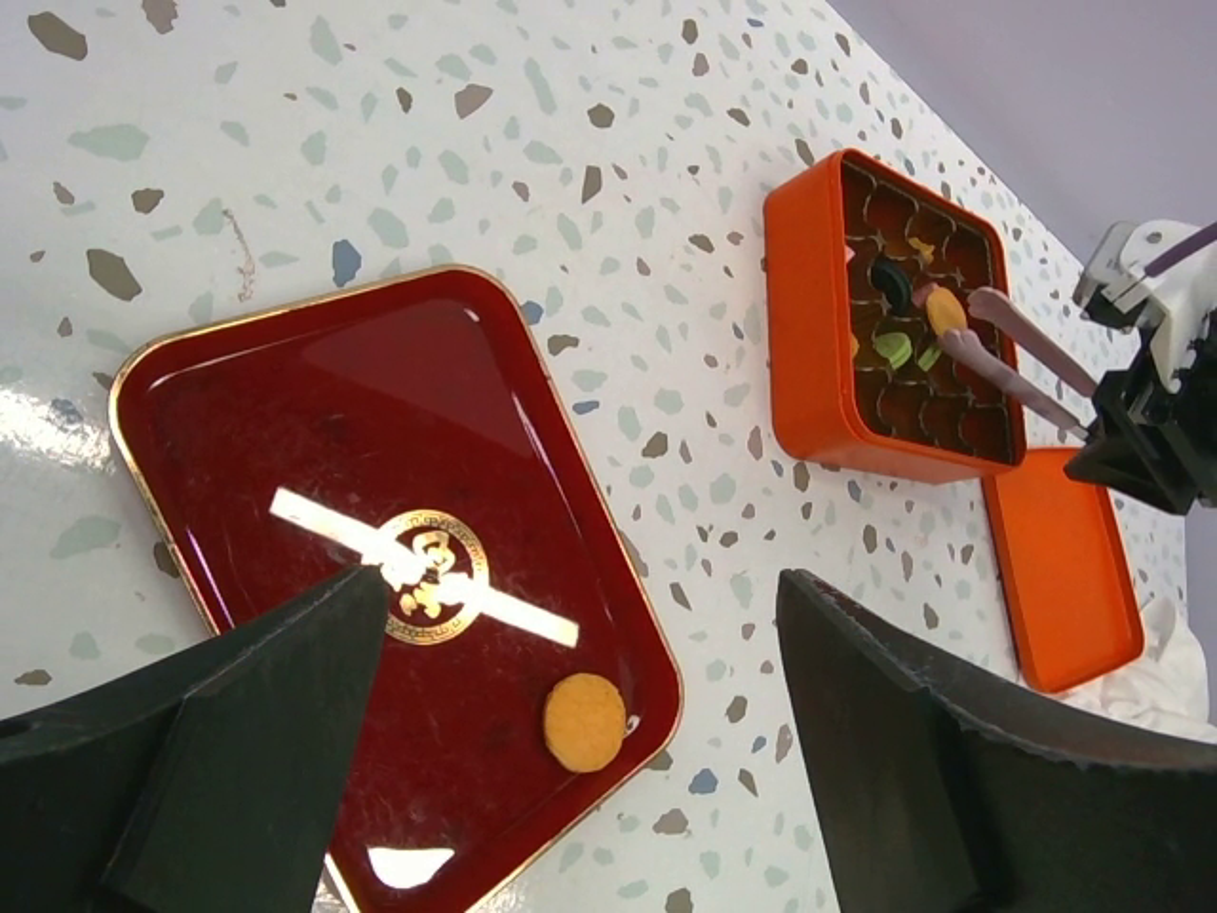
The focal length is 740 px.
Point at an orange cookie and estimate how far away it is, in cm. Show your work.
Pixel: (584, 708)
Opposite edges: (584, 674), (584, 771)
Span in pixels = 771 - 674 = 97 px
True span ≈ 4.2 cm
Depth = focal length · true span / span in pixels = 740 · 4.2 / 97 = 32.0 cm
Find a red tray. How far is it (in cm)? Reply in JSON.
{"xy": [400, 398], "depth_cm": 32.0}
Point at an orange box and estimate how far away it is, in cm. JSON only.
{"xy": [822, 427], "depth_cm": 42.0}
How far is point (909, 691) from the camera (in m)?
0.084
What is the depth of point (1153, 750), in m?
0.060
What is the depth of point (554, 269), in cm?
37.9
